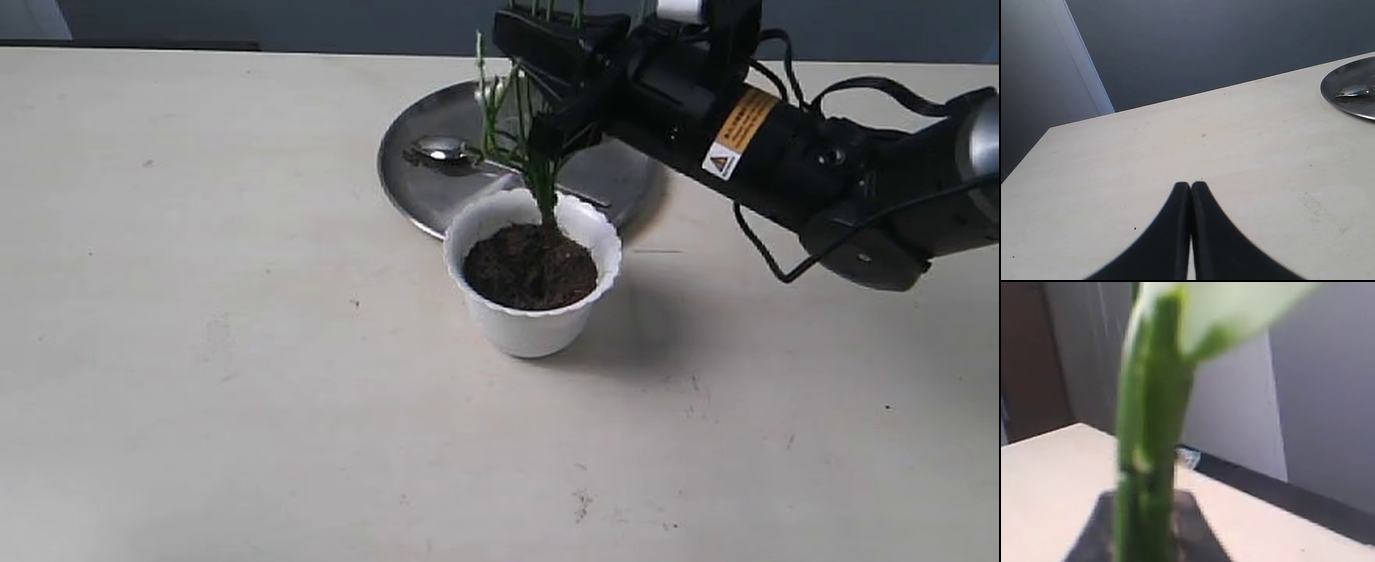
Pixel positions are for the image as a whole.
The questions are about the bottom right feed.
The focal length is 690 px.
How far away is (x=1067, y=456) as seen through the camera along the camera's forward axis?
2.841 ft

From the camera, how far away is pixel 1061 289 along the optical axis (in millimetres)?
1836

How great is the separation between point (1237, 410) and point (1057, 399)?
79.0 cm

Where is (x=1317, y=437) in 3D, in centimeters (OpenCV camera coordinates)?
(20.6, 2.3, 112.4)

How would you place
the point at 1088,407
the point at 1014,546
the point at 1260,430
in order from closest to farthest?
the point at 1014,546
the point at 1260,430
the point at 1088,407

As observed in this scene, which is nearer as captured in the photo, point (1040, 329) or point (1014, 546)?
point (1014, 546)

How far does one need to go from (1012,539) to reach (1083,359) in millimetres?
1209

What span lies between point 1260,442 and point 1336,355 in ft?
1.050

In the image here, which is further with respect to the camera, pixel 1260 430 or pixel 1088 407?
pixel 1088 407

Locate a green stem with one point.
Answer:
(1148, 511)

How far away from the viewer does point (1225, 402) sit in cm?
136.4

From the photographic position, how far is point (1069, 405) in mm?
1998

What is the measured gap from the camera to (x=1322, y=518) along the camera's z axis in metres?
1.049

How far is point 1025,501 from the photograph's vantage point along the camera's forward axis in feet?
2.474

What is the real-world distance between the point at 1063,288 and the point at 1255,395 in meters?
0.786

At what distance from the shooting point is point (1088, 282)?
5.604 feet

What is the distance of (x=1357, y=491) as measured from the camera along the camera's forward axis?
1080 mm

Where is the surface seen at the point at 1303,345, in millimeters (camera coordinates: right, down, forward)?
(181, -121, 1085)
